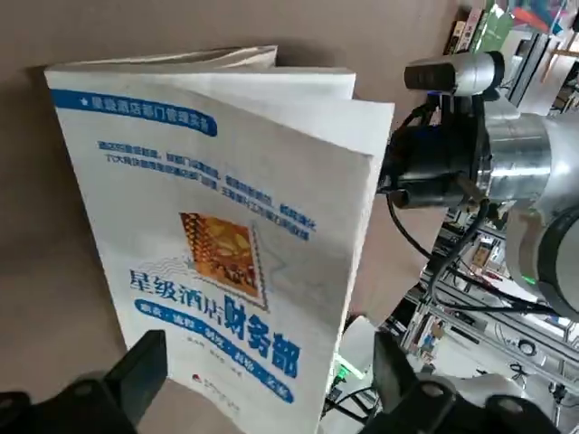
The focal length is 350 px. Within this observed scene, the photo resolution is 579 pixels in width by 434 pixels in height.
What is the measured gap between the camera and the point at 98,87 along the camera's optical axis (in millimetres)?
158

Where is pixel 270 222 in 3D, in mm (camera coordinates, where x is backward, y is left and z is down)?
(-151, 9, 0)

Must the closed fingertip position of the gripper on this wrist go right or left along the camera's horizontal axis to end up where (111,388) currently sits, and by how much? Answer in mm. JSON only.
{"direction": "left", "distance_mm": 46}

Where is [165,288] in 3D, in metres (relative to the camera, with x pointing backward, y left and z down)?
(-0.214, 0.077, 0.041)

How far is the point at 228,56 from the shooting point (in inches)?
9.20

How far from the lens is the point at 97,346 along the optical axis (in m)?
0.270

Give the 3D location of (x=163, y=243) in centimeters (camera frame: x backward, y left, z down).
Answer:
(-19.5, 7.1, 1.2)

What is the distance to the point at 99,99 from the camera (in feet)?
0.528

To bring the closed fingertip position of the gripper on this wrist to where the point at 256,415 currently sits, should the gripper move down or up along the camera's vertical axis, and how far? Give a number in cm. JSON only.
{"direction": "down", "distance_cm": 7.3}

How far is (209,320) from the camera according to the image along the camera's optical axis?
0.691ft

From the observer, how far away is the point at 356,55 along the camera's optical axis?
0.380m

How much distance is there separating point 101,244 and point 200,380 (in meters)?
0.114

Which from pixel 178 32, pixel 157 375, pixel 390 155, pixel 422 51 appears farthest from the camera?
pixel 422 51

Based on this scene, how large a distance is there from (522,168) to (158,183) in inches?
10.69

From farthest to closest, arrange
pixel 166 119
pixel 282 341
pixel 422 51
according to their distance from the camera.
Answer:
pixel 422 51 → pixel 282 341 → pixel 166 119

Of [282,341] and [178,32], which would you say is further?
[178,32]

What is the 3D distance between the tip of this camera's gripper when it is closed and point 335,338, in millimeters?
29

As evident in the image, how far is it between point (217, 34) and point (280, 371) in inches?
8.61

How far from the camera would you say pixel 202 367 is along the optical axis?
0.235 metres

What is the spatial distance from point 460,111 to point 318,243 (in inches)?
8.58

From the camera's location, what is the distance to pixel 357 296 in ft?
2.585

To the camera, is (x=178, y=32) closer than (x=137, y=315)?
Yes

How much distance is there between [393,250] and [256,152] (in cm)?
77.8

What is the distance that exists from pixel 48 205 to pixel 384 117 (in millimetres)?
190

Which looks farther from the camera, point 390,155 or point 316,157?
point 390,155

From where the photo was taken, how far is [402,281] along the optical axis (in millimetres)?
1131

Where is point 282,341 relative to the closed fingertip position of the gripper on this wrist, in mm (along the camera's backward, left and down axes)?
(-27, -4, 12)
